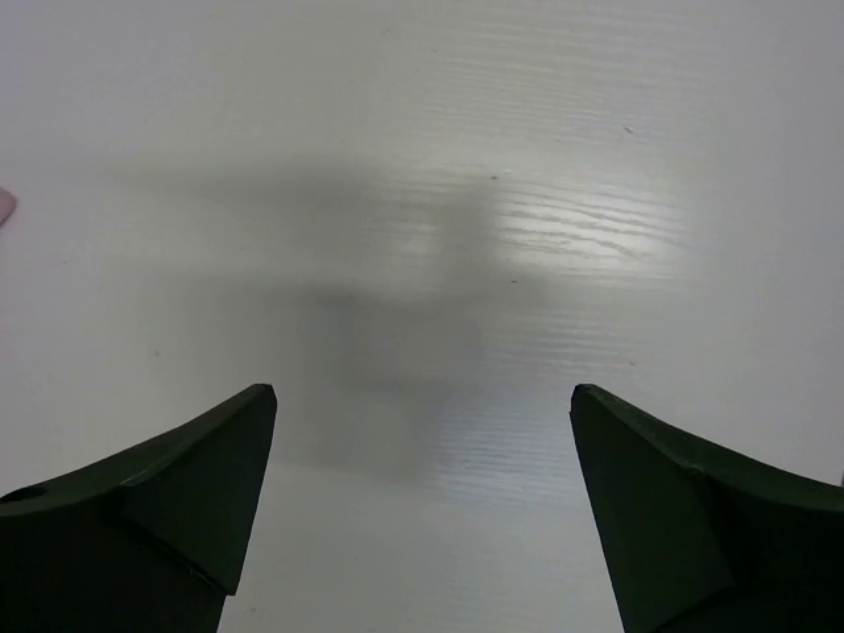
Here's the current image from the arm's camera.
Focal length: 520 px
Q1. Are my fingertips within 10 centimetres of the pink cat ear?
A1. no

